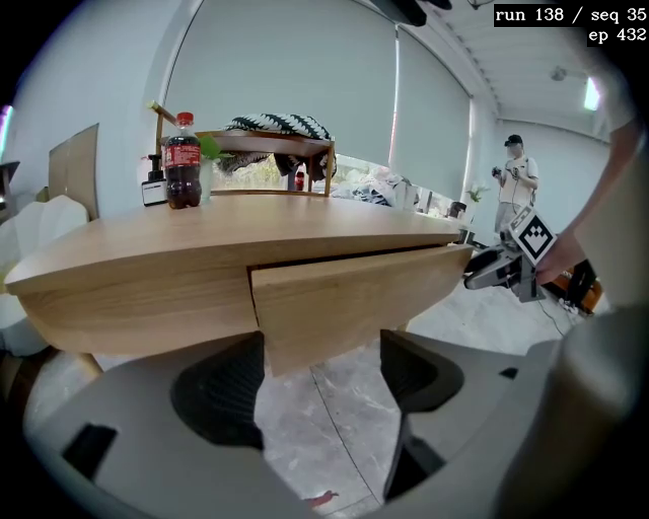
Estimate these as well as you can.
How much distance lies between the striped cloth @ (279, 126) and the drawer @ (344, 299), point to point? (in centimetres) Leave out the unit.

58.2

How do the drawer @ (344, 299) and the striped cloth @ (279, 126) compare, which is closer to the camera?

drawer

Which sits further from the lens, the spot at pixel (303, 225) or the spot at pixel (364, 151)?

spot at pixel (364, 151)

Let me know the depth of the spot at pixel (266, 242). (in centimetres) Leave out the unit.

8.9

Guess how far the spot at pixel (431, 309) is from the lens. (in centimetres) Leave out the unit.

70.3

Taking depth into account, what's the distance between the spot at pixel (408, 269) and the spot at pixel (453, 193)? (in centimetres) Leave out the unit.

261.5

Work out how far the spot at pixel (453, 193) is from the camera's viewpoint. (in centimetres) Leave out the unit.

173.6

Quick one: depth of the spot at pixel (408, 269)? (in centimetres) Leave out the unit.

11.6

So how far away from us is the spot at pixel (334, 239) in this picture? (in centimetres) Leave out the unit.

11.0

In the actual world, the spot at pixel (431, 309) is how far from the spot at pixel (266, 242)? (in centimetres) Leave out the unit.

90.5

